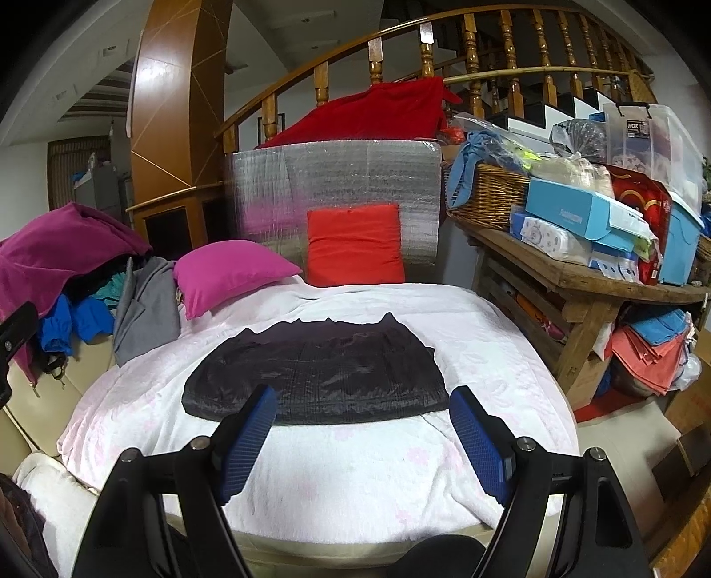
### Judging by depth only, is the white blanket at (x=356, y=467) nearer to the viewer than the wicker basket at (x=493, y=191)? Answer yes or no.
Yes.

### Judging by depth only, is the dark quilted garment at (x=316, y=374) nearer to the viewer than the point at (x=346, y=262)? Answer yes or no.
Yes.

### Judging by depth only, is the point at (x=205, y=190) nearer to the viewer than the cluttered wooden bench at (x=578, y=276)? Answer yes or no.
No.

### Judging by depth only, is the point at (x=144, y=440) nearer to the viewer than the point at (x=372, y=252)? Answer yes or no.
Yes.

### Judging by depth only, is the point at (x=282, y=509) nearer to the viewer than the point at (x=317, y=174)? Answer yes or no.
Yes.

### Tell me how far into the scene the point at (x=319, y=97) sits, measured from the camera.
99 centimetres.

